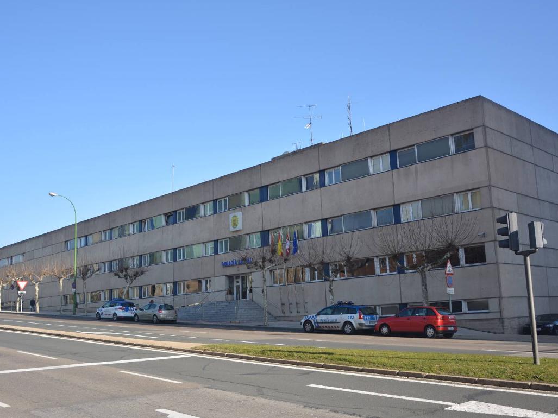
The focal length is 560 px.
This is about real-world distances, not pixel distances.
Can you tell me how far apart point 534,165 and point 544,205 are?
2.58 m

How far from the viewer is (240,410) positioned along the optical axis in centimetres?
858

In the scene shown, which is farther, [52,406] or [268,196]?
[268,196]

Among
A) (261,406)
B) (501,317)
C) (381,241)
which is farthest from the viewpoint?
(381,241)

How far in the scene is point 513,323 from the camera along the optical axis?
29472mm

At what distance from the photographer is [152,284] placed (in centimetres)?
5586

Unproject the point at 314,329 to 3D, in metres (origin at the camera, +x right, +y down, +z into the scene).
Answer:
(1.91, 6.56, 30.28)

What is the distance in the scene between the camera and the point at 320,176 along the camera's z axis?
39.4 metres

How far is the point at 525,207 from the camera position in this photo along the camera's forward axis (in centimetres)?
3287

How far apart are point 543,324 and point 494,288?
10.6ft

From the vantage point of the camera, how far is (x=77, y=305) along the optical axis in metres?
68.5

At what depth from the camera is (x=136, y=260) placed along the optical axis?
193 feet

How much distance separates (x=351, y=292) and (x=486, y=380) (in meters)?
26.2

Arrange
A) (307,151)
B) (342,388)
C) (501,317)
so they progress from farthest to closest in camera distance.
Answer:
(307,151) → (501,317) → (342,388)

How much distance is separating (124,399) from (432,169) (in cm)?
2628

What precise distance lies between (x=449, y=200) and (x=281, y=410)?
25440 mm

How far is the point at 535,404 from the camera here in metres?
8.47

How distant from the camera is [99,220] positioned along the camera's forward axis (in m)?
66.2

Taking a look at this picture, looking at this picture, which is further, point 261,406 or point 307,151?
point 307,151

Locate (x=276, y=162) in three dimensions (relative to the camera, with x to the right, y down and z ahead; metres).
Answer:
(-0.21, -3.63, 43.16)

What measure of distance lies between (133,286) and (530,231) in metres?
51.8

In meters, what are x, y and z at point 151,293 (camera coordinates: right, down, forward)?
(-12.74, 8.46, 55.92)

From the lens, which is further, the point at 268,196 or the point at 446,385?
the point at 268,196
